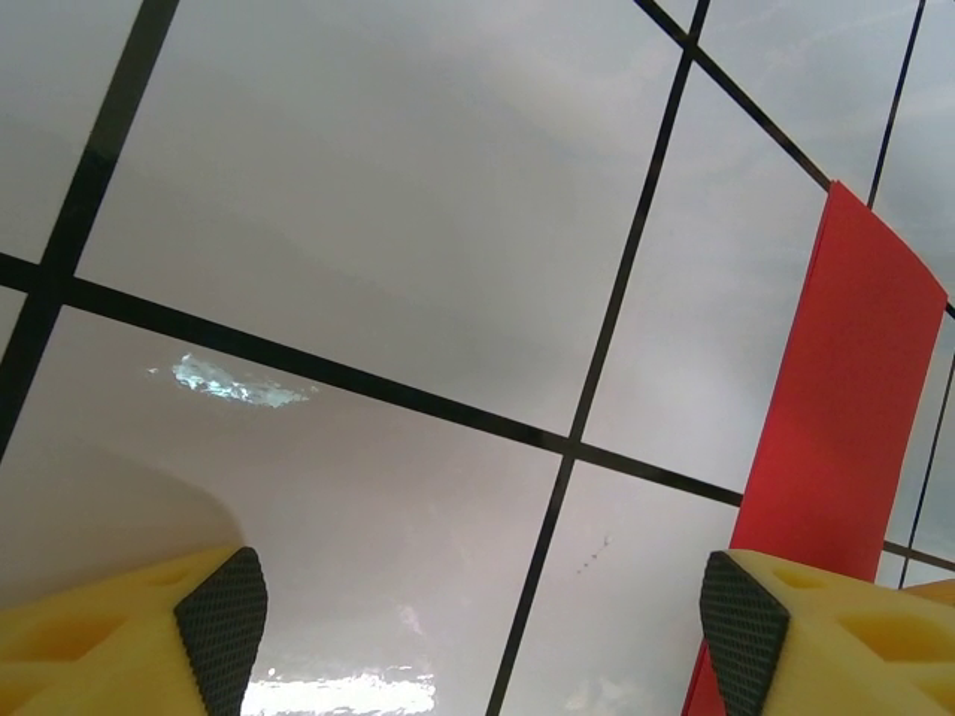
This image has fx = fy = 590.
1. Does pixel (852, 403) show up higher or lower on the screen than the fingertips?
Higher
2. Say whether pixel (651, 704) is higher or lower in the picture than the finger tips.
Lower
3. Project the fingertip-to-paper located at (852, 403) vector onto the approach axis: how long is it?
Around 10.6 cm
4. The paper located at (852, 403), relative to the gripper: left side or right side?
Right
